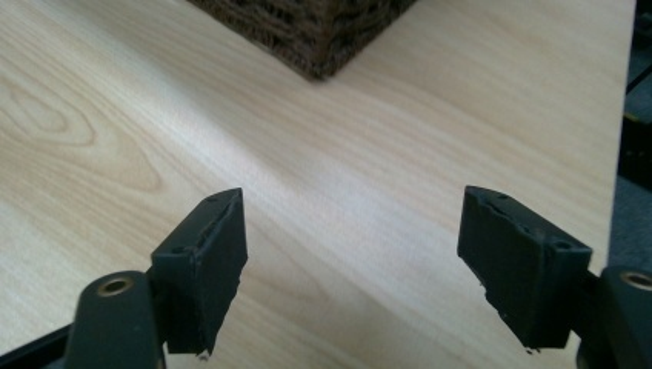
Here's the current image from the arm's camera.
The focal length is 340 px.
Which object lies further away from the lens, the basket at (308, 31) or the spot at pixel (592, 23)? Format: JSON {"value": "spot at pixel (592, 23)"}
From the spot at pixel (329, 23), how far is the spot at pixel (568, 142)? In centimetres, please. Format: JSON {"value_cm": 15.5}
